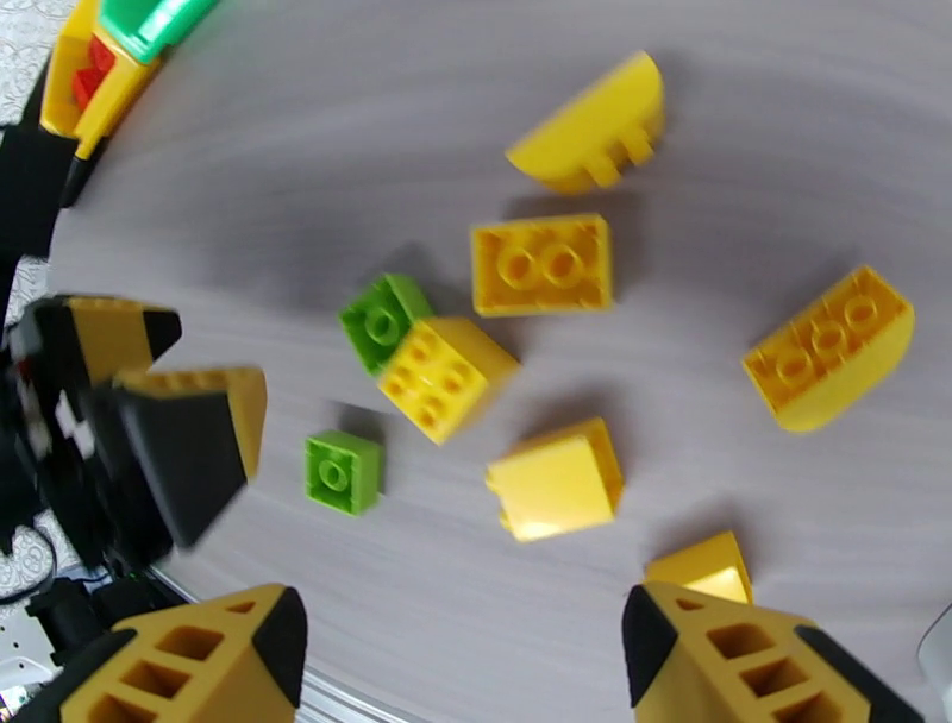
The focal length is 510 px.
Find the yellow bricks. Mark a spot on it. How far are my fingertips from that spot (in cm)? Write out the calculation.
Where the fingertips would meet: pixel (485, 616), depth ≈ 9.0 cm
Yellow bricks: pixel (540, 265), depth ≈ 17.4 cm
Ahead = object depth - fingertip depth = 17.4 - 9.0 = 8.4 cm
Right of the fingertips ≈ 2.1 cm
Down from the fingertips ≈ -8.4 cm
Total distance = √(ahead² + right² + down²) = √(8.4² + 2.1² + (-8.4)²) = 12.1 cm
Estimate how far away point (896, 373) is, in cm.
13.8
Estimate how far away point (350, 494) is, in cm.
22.4
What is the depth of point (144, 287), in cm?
31.0
